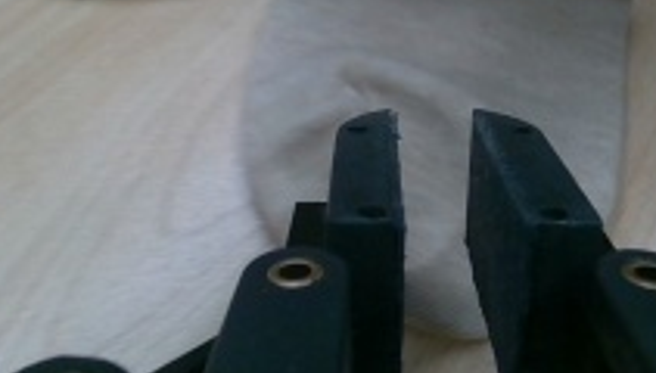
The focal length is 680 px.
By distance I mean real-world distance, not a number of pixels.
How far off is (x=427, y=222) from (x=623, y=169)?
0.050 metres

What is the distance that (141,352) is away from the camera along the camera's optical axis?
12.1 cm

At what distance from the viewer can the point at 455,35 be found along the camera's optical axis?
14.7cm

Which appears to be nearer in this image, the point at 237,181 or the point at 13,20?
the point at 237,181

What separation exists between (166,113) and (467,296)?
0.078 m

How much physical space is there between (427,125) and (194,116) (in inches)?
2.05

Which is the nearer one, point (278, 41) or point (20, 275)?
point (20, 275)

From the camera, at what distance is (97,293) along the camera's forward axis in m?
0.130

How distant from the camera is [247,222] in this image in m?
0.132

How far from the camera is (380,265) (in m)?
0.073

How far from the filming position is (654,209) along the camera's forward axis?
135 mm

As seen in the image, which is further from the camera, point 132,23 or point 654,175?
point 132,23

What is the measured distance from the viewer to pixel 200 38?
15.9 cm

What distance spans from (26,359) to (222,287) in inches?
1.41

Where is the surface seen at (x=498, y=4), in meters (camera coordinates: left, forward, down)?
(-0.040, 0.155, -0.043)

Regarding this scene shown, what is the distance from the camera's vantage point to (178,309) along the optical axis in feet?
0.416

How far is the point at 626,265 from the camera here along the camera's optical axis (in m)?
0.062

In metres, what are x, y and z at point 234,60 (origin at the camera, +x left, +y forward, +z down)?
(0.021, 0.155, -0.029)

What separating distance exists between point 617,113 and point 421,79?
44mm

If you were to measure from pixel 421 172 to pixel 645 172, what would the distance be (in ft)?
0.170

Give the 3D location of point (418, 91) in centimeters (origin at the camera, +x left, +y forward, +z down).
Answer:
(-1.8, 13.2, -1.9)
